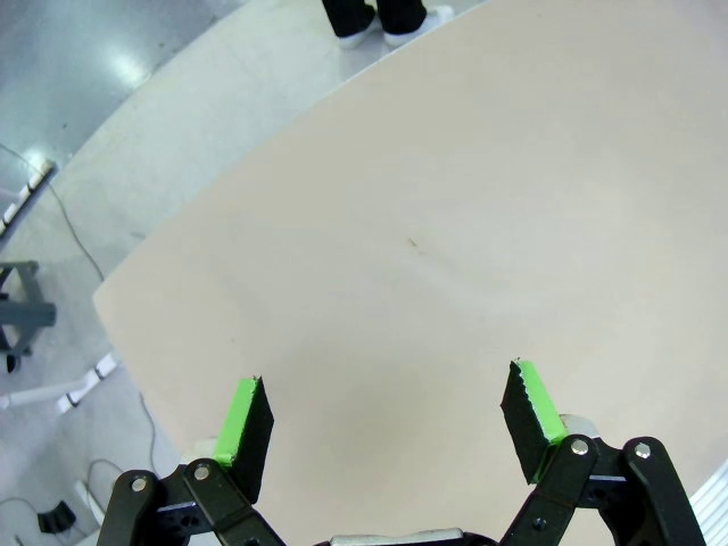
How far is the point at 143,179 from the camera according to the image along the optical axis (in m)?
1.458

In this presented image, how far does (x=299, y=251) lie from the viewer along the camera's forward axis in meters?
0.388

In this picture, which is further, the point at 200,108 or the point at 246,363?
the point at 200,108

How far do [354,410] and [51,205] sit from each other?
6.274 feet

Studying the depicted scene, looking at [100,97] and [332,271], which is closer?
[332,271]

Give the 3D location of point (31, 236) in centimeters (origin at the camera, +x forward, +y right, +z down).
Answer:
(153.3, -161.4, -20.9)

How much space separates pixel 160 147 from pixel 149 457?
123.5 centimetres

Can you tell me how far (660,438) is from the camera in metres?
0.328

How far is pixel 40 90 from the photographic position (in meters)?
1.604

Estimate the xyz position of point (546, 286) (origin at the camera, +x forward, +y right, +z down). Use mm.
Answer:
(357, 169, 6)

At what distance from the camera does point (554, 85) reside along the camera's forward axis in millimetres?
368

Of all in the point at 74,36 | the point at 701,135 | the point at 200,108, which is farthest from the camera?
the point at 74,36

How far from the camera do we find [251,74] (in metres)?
1.424

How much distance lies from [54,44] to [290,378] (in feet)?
8.525

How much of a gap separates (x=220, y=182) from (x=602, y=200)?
1.270 feet

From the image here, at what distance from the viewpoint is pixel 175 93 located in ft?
4.801

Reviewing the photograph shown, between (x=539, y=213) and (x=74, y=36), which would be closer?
(x=539, y=213)

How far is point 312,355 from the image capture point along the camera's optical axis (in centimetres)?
37.9

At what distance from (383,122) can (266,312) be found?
218mm

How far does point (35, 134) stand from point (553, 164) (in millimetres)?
2344

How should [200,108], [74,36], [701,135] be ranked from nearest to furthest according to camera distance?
[701,135]
[200,108]
[74,36]

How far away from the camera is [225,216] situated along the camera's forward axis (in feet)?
1.312

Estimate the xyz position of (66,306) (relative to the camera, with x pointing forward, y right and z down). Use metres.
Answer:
(1.485, -1.308, 0.121)
